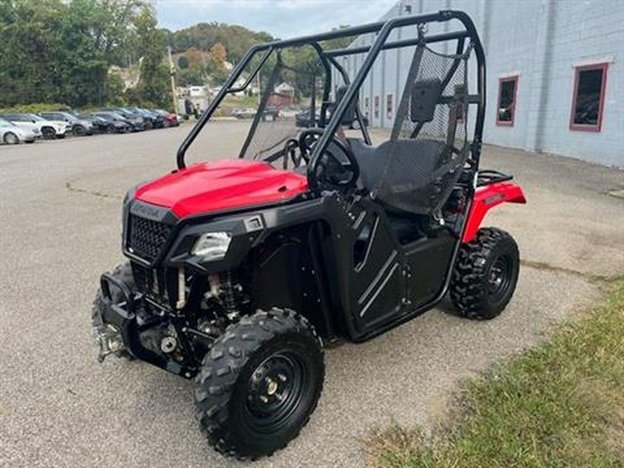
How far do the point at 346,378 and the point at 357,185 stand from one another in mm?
1128

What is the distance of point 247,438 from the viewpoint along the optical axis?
90.2 inches

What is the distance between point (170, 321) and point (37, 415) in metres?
1.00

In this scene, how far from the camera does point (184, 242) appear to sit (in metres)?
2.29

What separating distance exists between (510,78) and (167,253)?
15002 mm

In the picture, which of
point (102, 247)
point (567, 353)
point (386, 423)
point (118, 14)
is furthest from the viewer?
point (118, 14)

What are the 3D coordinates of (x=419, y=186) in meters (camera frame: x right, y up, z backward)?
(0.63, 0.28, -3.07)

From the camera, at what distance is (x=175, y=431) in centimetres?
264

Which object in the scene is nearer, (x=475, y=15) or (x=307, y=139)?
(x=307, y=139)

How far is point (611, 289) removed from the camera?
431 cm

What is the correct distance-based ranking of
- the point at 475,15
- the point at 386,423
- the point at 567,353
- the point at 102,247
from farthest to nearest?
the point at 475,15
the point at 102,247
the point at 567,353
the point at 386,423

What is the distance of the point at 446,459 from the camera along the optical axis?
229 centimetres

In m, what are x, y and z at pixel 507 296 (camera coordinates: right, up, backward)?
(1.46, -0.47, -3.91)

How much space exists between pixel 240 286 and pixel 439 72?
65.3 inches

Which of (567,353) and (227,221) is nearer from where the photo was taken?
(227,221)

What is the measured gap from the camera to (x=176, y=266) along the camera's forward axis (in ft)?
7.61

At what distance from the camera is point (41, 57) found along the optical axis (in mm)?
43531

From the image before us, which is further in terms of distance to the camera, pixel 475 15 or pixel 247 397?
pixel 475 15

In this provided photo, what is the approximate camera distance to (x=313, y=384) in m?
2.55

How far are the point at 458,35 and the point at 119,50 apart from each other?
5414 cm

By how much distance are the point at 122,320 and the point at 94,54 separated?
163 ft

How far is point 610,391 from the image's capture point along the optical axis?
2.78 m

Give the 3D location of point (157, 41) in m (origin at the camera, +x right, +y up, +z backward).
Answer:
(-15.74, 19.59, -53.34)
